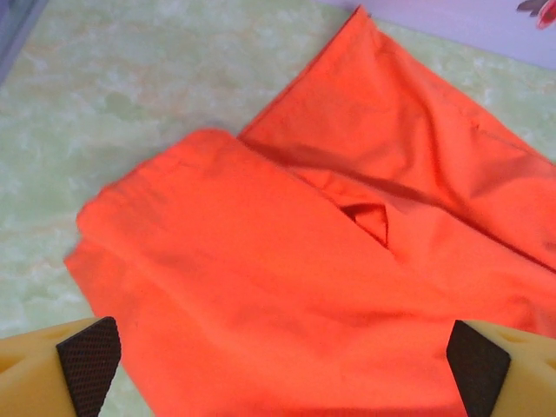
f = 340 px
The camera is thirty-three centimetres above the tabletop.
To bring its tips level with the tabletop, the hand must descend twenty-three centimetres.
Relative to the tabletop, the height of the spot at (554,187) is four centimetres.
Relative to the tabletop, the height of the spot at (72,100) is zero centimetres.
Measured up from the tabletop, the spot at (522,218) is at three centimetres.
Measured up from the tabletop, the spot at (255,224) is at two centimetres.
